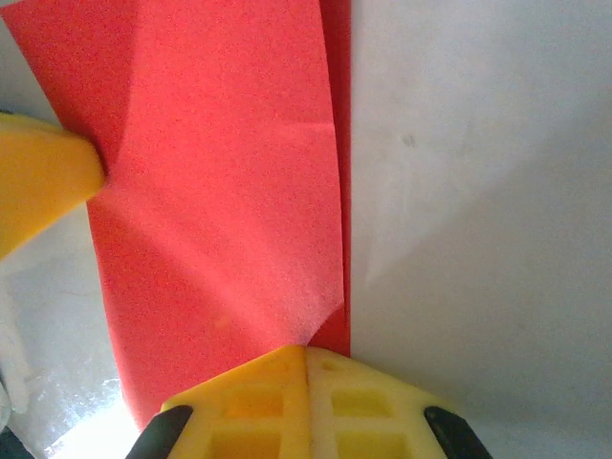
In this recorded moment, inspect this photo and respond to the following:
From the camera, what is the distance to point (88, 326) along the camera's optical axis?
0.16 meters

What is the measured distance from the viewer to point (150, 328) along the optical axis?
0.13 meters

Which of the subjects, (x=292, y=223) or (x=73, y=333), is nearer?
(x=292, y=223)

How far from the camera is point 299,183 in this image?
7.3 cm

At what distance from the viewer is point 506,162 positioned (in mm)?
54

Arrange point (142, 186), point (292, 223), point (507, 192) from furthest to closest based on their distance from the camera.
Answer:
point (142, 186) > point (292, 223) > point (507, 192)

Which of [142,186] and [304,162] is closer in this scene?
[304,162]

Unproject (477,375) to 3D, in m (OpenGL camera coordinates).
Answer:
(0.032, -0.027, -0.068)

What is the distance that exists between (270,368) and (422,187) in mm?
47

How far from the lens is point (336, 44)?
6.1 centimetres

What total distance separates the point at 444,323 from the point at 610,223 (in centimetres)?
3.0

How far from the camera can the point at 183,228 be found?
9.8cm

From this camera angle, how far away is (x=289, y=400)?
0.217ft

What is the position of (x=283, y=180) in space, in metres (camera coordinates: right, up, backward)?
(-0.004, 0.010, -0.075)

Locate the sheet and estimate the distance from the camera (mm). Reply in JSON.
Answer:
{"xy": [220, 190], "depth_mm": 86}

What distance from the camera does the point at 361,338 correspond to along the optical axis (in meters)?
0.08

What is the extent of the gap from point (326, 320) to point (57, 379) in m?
0.21

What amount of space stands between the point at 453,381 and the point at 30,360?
0.26m
